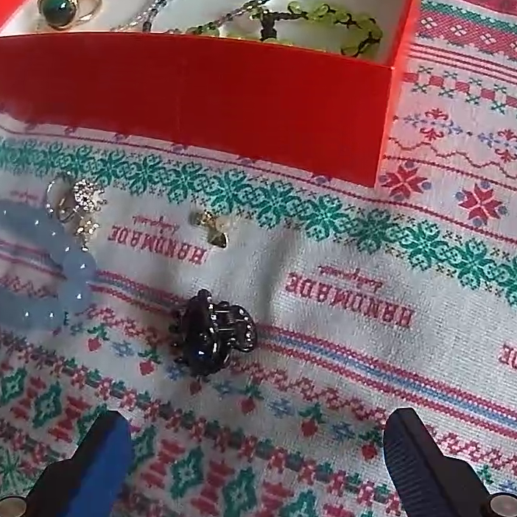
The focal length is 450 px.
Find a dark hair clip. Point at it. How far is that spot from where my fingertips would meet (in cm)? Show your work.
Where the fingertips would meet: pixel (261, 424), depth ~ 12.9 cm
Dark hair clip: pixel (210, 335), depth ~ 13.3 cm
Forward = object depth - fingertip depth = 13.3 - 12.9 = 0.4 cm
Right of the fingertips ~ -1.5 cm
Down from the fingertips ~ -2.6 cm
Distance = sqrt(forward**2 + right**2 + down**2) = sqrt(0.4**2 + (-1.5)**2 + (-2.6)**2) = 3.0 cm
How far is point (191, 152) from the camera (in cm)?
17.0
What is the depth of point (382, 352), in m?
0.134
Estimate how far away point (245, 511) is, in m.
0.118
